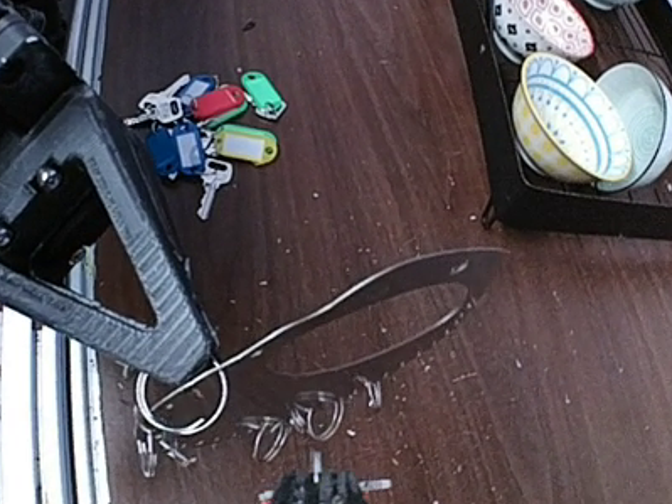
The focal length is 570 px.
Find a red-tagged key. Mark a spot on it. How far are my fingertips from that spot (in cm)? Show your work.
Where the fingertips would meet: pixel (317, 494), depth ~ 9.2 cm
Red-tagged key: pixel (228, 100), depth ~ 46.2 cm
Forward = object depth - fingertip depth = 46.2 - 9.2 = 37.0 cm
Right of the fingertips ~ -6.7 cm
Down from the fingertips ~ -12.6 cm
Distance = sqrt(forward**2 + right**2 + down**2) = sqrt(37.0**2 + (-6.7)**2 + (-12.6)**2) = 39.7 cm
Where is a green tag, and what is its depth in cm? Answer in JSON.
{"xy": [270, 107], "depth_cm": 46.9}
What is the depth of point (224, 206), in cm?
41.7
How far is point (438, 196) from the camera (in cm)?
44.8
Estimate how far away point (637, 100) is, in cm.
43.7
